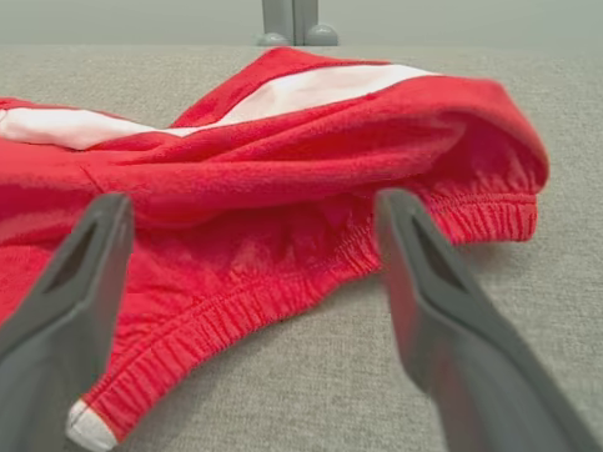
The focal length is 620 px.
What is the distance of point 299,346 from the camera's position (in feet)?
0.70

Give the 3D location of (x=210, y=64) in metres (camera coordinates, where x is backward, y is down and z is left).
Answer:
(-0.394, -0.106, 0.058)

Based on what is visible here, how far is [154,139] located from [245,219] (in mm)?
47

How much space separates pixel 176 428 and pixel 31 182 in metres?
0.09

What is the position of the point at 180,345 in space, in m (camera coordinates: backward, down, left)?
(-0.191, 0.036, 0.036)

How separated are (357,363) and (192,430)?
0.187 feet

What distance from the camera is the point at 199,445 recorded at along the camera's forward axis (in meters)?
0.19

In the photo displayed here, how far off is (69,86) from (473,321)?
1.118 ft

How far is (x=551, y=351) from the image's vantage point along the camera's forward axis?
216 mm

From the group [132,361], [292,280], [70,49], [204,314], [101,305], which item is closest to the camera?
[101,305]

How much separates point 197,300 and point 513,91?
23.1 cm

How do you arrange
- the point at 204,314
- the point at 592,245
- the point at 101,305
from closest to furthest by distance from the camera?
the point at 101,305 < the point at 204,314 < the point at 592,245

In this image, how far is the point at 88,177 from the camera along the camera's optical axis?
0.633ft

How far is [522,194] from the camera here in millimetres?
225

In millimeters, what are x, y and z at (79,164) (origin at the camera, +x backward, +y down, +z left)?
(-198, -20, 73)

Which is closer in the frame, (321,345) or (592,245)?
(321,345)

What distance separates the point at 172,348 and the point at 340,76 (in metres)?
0.12

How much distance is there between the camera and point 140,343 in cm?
18.5

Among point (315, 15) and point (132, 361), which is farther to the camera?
point (315, 15)

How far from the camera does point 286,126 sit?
20.5cm

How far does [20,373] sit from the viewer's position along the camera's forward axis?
0.07 m

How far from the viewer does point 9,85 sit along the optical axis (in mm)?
370
